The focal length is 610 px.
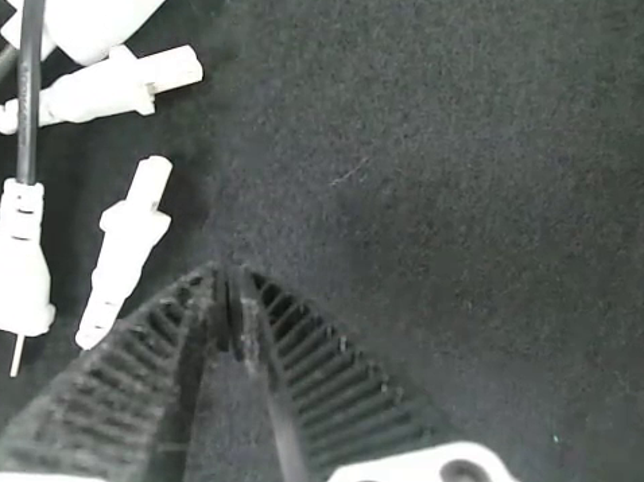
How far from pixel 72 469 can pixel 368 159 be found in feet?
0.362

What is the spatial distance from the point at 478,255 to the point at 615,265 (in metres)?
0.037

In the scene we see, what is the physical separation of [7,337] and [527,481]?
5.80 inches

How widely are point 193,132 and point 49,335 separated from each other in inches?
2.68

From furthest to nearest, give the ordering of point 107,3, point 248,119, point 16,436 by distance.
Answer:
point 248,119
point 107,3
point 16,436

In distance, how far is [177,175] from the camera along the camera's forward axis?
0.532 ft

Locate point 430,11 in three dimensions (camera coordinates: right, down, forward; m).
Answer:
(0.029, -0.061, 0.163)

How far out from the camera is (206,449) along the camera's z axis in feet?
0.559

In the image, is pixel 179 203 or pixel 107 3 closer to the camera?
pixel 107 3

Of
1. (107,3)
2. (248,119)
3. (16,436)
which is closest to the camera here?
(16,436)

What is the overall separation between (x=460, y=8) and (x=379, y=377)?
10.9 cm

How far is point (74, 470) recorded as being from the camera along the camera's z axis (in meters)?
0.079

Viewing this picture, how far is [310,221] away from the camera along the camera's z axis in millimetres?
166

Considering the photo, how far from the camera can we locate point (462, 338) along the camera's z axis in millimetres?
173

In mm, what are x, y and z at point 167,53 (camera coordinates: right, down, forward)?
(-38, -47, 147)

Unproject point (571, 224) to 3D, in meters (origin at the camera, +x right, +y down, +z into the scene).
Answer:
(0.067, -0.005, 0.172)

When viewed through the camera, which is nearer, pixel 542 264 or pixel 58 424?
pixel 58 424

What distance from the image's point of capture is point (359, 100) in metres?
0.164

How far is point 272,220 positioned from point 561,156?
3.13 inches

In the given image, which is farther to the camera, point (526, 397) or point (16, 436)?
point (526, 397)

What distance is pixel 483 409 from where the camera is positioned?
0.574 feet

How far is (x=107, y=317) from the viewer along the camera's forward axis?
0.154 m

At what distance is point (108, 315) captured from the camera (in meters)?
0.154
